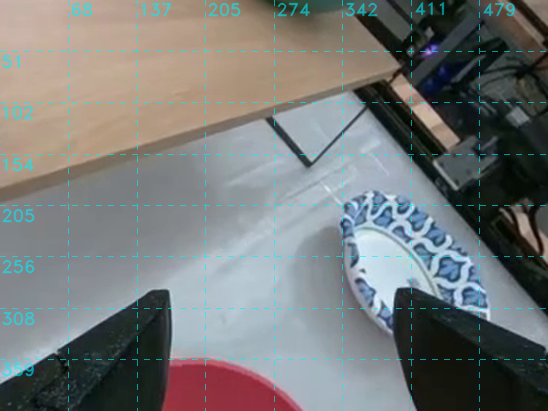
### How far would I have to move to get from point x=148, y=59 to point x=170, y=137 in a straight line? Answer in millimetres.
approximately 55 millimetres

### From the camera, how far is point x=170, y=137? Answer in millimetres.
approximately 251 millimetres

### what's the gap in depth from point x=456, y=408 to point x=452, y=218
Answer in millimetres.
approximately 628 millimetres

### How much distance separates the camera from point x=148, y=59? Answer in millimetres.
approximately 276 millimetres

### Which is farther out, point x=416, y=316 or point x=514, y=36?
point x=514, y=36

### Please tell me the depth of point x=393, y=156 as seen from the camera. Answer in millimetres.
approximately 722 millimetres

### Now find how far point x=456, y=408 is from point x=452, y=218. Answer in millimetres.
approximately 663 millimetres

